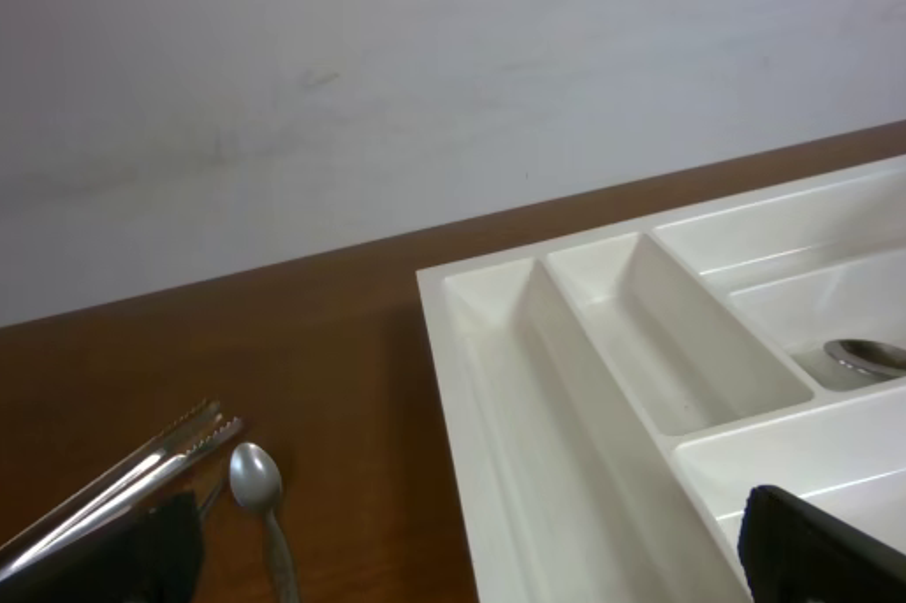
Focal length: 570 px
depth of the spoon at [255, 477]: 32 centimeters
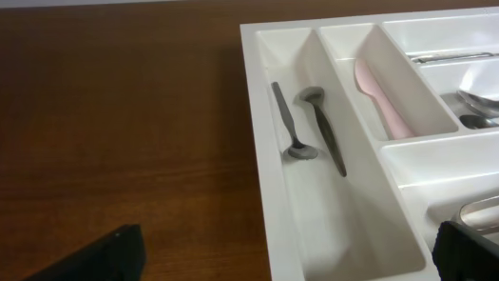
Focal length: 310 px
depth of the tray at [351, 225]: 25 centimeters
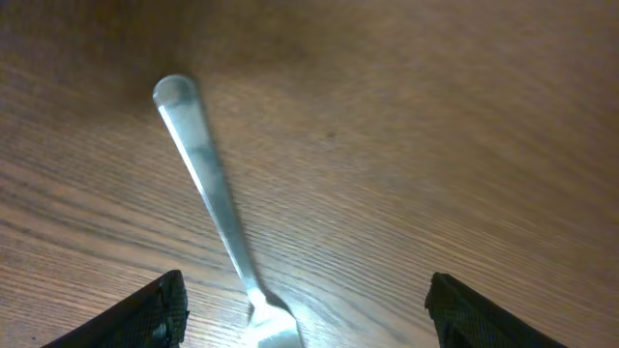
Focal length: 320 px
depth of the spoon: 17 centimeters
